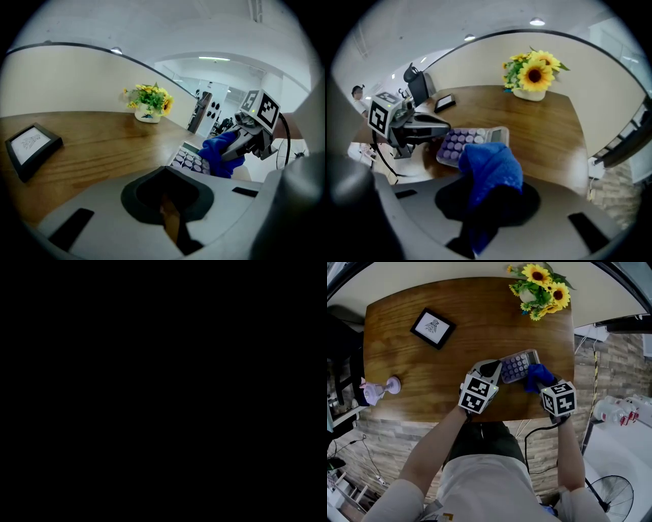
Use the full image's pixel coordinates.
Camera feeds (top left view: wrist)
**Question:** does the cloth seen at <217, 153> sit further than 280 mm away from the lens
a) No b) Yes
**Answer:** a

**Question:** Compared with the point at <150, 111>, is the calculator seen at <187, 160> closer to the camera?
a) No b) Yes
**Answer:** b

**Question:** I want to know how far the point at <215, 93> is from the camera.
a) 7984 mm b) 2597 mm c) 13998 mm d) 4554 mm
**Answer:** b

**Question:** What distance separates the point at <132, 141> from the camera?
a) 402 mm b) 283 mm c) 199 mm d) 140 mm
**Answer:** c

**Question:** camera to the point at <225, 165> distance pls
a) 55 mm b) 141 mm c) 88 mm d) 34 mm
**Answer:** b

